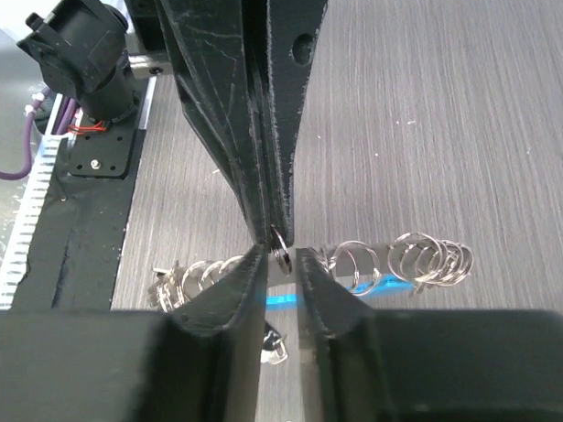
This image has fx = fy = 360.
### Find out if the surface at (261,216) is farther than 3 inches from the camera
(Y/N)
Y

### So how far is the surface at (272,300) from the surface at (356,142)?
Approx. 8.4 inches

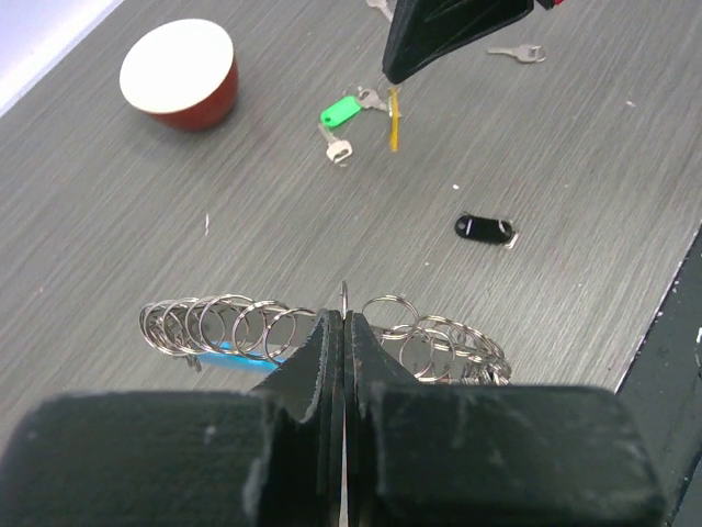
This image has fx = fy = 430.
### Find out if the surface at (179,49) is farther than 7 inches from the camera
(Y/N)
Y

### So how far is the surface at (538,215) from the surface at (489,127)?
Approx. 4.0 inches

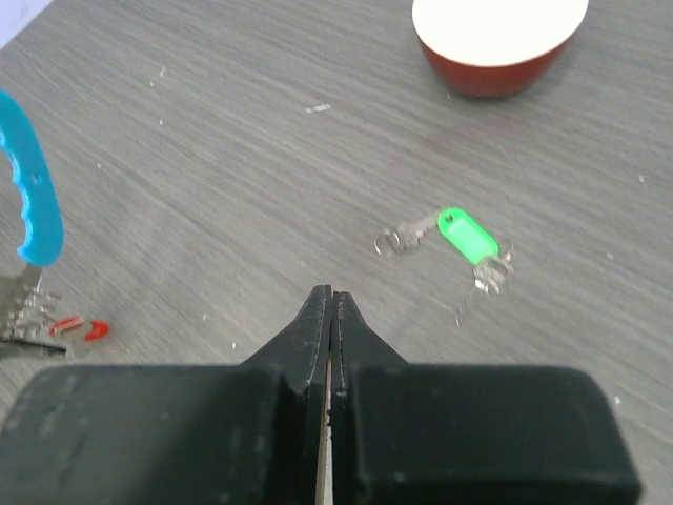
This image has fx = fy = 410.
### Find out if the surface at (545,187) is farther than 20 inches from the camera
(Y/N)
N

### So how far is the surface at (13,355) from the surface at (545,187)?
Approx. 14.4 inches

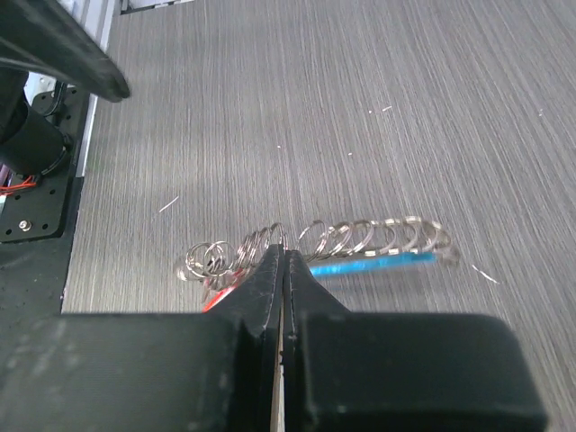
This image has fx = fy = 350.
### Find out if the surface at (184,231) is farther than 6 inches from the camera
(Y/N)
Y

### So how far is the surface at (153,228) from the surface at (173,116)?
Approx. 5.4 inches

